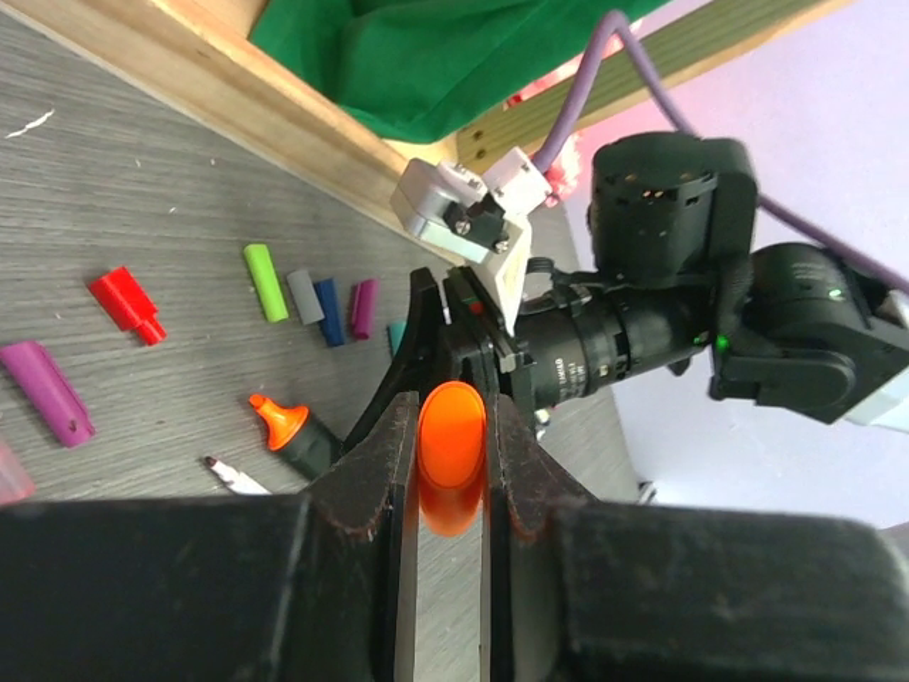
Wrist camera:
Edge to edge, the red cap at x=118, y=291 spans 0.6 inches.
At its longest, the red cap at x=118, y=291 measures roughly 1.3 inches.
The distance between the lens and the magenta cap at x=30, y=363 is 7.6 inches.
